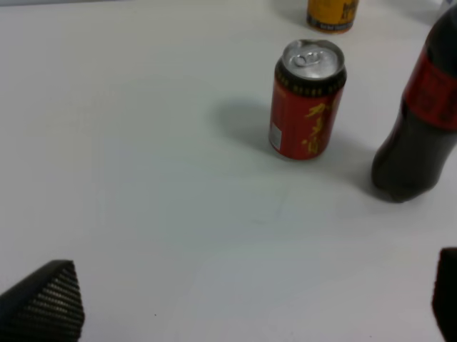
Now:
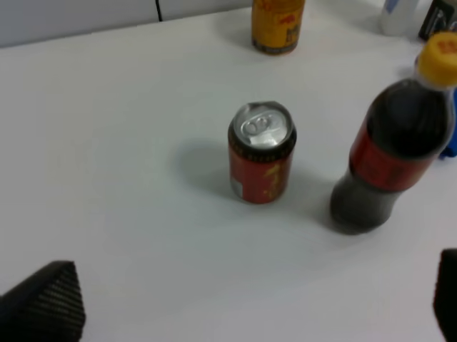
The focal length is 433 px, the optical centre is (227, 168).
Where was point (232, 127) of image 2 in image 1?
[280, 61]
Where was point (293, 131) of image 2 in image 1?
[343, 69]
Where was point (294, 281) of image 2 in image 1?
[326, 235]
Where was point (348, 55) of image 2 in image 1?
[404, 40]
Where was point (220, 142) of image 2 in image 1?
[262, 103]
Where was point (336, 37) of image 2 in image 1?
[392, 24]
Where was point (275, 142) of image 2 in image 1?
[324, 75]
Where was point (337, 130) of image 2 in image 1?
[386, 104]
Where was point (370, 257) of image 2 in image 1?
[412, 223]
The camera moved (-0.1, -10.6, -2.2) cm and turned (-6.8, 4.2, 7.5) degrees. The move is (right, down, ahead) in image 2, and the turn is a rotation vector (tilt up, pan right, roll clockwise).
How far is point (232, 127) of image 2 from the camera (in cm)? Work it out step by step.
In image 1: (280, 61)
Lens distortion: small
Without the rotation = (280, 61) rotated by (6.8, -4.2, -7.5) degrees = (231, 1)
Parallax in y = 1 - 127 = -126 px
Pixels from centre = 1 - 168 = -167 px
Depth = (focal length * move down - pixels from centre * move ahead) / parallax = (433 * (-10.6) - (-167) * (-2.2)) / (-126) = (-4589.8 - 367.4) / (-126) = -4957.2 / (-126) = 39.3 cm
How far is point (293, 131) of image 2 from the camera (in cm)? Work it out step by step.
In image 1: (343, 69)
Lens distortion: small
Without the rotation = (343, 69) rotated by (6.8, -4.2, -7.5) degrees = (296, 3)
Parallax in y = 3 - 131 = -128 px
Pixels from centre = 3 - 168 = -165 px
Depth = (focal length * move down - pixels from centre * move ahead) / parallax = (433 * (-10.6) - (-165) * (-2.2)) / (-128) = (-4589.8 - 363) / (-128) = -4952.8 / (-128) = 38.7 cm
